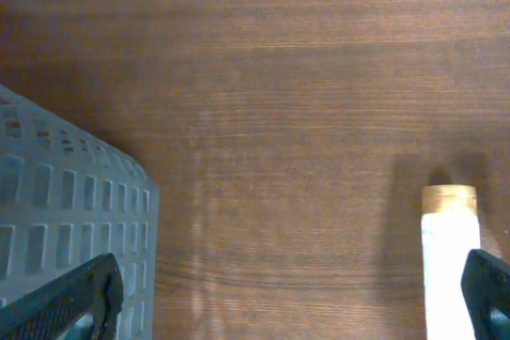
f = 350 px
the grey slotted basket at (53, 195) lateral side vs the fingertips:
left
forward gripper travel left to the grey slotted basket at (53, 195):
0.111 meters
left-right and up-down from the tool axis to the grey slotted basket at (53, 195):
left: 0.151 meters, then down: 0.050 meters
